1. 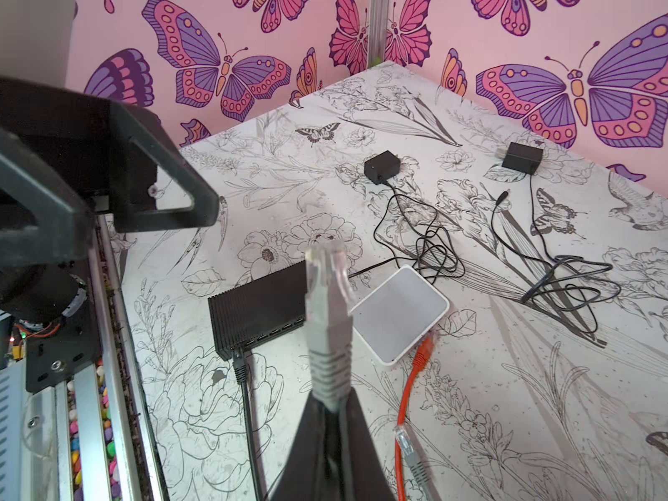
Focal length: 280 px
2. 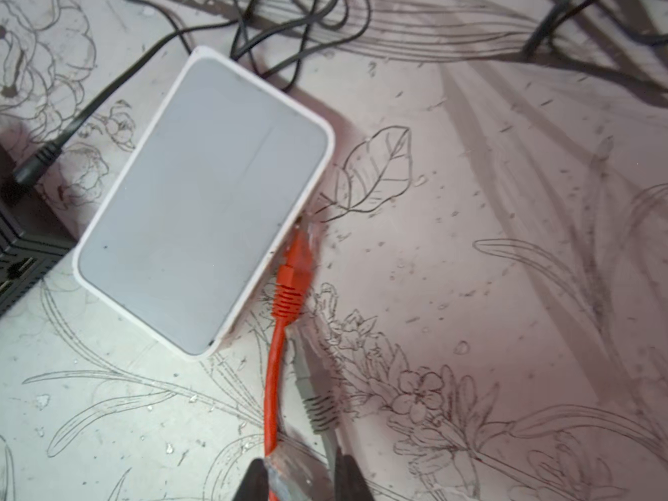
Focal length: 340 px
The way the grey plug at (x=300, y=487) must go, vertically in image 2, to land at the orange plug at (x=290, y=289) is up.
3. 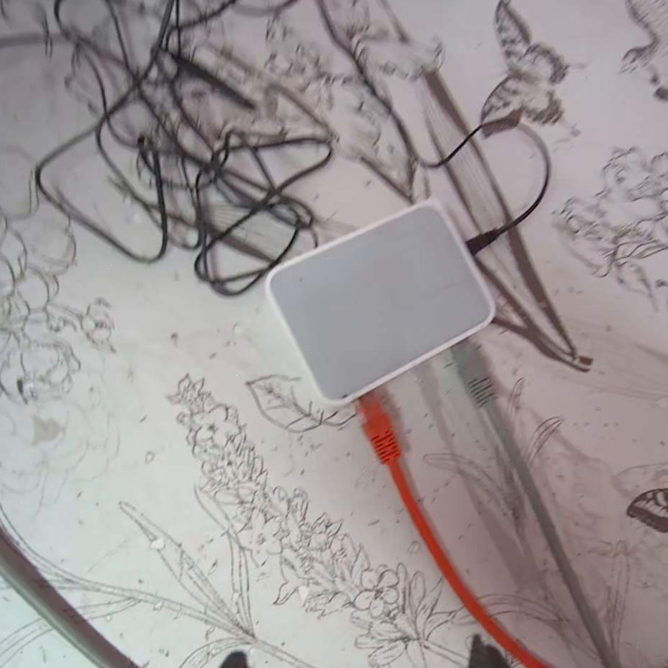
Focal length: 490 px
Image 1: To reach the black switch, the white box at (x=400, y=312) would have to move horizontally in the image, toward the left.
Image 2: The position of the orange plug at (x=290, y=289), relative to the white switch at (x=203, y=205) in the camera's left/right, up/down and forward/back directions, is 3.4 centimeters right, 3.1 centimeters down and 0.7 centimeters forward.
